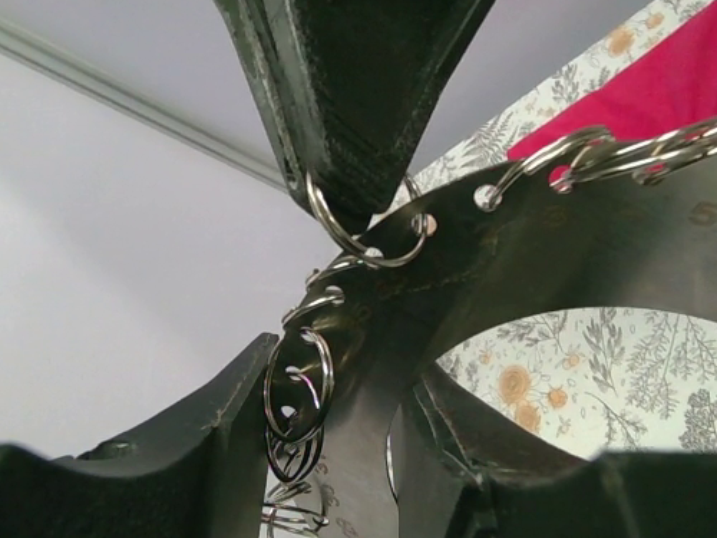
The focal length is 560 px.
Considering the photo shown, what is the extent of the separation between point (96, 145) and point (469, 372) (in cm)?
60.0

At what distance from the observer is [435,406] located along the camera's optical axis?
9.4 centimetres

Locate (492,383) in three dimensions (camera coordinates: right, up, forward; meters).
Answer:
(0.141, -0.122, 0.590)

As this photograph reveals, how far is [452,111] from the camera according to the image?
823 millimetres

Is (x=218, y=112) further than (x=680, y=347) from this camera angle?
Yes

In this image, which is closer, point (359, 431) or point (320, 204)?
point (320, 204)

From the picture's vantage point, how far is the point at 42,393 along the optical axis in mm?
626

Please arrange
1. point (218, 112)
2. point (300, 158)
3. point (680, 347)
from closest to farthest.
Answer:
point (300, 158) → point (680, 347) → point (218, 112)

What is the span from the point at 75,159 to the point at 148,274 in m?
0.188

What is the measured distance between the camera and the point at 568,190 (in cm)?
9.2

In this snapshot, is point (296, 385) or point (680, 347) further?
point (680, 347)

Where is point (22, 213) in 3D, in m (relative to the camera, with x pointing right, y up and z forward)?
(-0.424, 0.070, 0.688)

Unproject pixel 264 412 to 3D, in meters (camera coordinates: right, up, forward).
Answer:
(-0.020, -0.030, 0.117)

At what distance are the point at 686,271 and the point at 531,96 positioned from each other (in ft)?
2.235

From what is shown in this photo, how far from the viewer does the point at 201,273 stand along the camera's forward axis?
2.677ft

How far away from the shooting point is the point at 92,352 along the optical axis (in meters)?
0.679

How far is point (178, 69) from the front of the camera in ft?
2.610

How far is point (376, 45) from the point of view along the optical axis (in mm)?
88

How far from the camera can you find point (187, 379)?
2.429 ft

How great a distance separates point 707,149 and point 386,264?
54 mm

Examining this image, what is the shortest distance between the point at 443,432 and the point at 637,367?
0.448m

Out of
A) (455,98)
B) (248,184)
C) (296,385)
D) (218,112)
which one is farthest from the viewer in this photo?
(248,184)

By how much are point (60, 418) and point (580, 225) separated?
68.2cm
